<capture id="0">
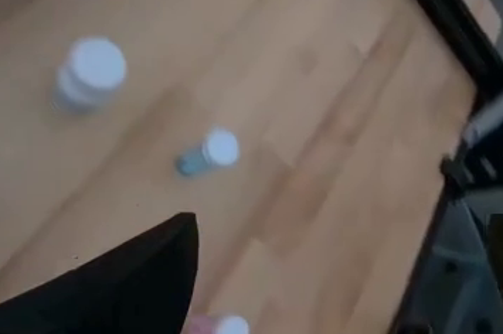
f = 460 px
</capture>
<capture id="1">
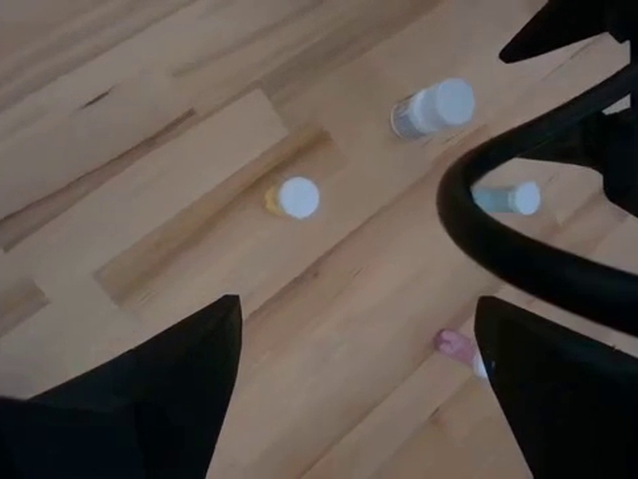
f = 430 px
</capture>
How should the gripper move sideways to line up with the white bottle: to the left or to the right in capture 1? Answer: right
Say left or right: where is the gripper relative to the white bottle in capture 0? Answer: right
